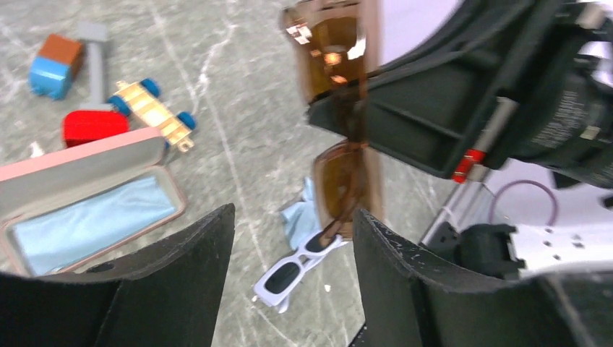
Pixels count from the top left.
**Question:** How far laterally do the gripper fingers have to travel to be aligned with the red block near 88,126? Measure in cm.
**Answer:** Left: 23.9 centimetres.

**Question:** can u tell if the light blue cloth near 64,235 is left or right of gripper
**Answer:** Left.

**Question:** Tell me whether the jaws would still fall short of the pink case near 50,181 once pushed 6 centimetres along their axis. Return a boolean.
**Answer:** True

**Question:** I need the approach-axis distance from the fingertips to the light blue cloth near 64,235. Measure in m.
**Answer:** 0.070 metres.

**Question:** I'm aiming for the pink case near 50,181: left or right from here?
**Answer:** Left.

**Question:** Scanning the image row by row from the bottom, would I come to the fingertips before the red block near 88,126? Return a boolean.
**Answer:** True.

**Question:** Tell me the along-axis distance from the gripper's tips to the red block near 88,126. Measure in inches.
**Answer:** 7.0 inches.

